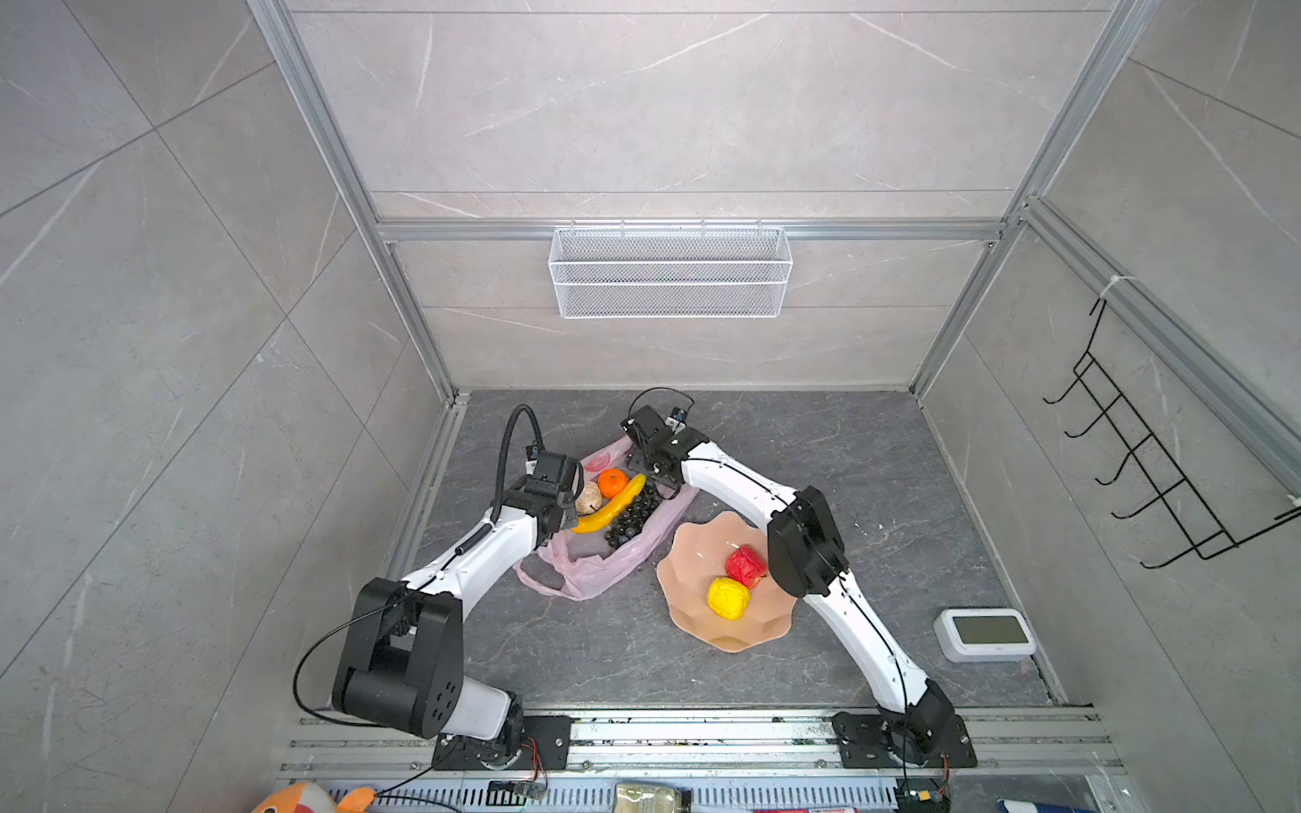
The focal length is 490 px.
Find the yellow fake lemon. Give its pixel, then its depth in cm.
(726, 595), 83.8 cm
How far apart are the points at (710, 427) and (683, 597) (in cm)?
42.8
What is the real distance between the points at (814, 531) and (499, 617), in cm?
56.8
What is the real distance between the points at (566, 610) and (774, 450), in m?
0.557
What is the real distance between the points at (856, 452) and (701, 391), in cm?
39.1
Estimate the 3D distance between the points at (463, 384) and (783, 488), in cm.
92.6
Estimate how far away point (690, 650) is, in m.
0.841
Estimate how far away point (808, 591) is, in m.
0.645
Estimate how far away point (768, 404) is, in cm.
120.7
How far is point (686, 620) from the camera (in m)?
0.843
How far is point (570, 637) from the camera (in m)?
0.853
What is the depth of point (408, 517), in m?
1.064
